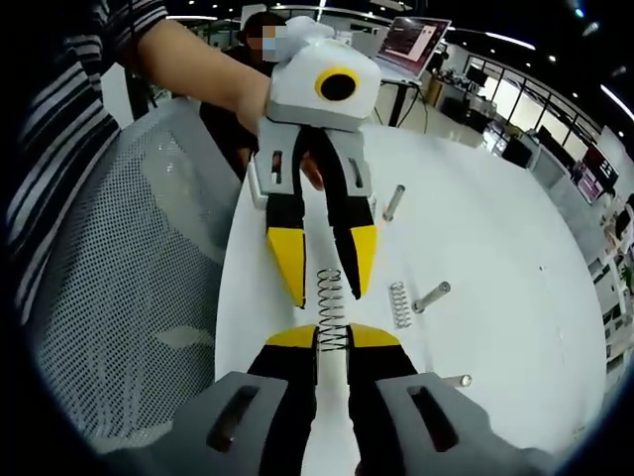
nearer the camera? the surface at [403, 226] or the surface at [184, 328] The surface at [184, 328] is closer to the camera.
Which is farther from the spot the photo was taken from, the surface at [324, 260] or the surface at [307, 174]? The surface at [324, 260] is farther.
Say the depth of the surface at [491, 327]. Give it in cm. Close to 19.7 centimeters.
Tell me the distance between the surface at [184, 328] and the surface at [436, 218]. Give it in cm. Roughly 38.1 centimeters in a straight line.
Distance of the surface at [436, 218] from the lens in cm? Maybe 31.2 centimeters.
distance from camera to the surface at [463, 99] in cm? I'd say 317.8 centimeters.
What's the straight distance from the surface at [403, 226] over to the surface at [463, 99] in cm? approx 512.0 centimeters
